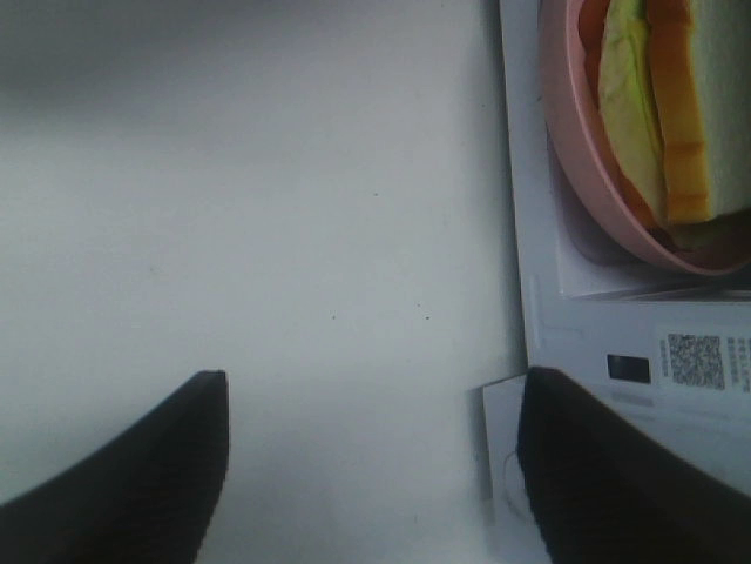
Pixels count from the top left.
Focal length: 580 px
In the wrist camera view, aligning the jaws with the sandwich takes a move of 15.3cm right and 3.8cm up.
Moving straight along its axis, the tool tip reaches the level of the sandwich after 20.2cm.
